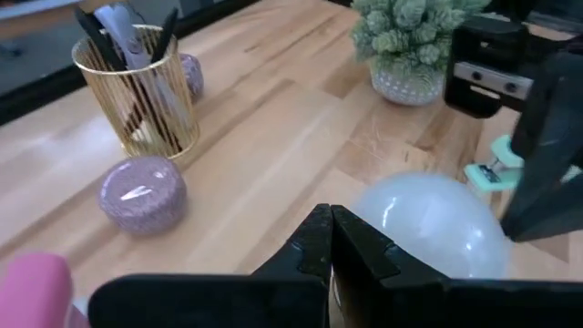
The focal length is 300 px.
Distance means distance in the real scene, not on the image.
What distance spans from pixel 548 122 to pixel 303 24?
17.07 inches

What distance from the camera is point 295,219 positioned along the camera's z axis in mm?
251

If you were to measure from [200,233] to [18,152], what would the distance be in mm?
204

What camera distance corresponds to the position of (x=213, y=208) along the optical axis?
252 millimetres

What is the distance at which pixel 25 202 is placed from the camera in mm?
244

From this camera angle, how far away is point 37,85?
1.046 ft

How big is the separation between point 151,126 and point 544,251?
1.160 feet

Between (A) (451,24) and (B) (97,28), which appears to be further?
(A) (451,24)

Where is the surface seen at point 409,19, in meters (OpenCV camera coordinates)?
(0.109, -0.138, 0.275)

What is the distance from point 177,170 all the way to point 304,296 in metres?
0.222

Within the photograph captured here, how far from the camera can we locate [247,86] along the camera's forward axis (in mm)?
368

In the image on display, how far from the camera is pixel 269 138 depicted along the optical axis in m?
0.311

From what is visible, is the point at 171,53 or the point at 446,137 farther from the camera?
the point at 446,137

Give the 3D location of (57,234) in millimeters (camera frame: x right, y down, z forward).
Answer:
(-184, 53, 228)

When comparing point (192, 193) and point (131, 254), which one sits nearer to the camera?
point (131, 254)

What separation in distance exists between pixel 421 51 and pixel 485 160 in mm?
135

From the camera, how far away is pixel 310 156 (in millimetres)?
299

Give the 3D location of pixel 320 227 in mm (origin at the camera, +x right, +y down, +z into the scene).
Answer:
(7, 17, 83)

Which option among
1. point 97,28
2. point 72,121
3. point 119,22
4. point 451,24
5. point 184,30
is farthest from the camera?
point 184,30

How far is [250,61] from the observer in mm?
407

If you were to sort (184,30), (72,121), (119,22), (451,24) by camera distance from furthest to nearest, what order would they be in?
(184,30), (72,121), (451,24), (119,22)

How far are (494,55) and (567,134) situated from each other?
0.070 m

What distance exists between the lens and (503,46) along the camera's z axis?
0.165 metres
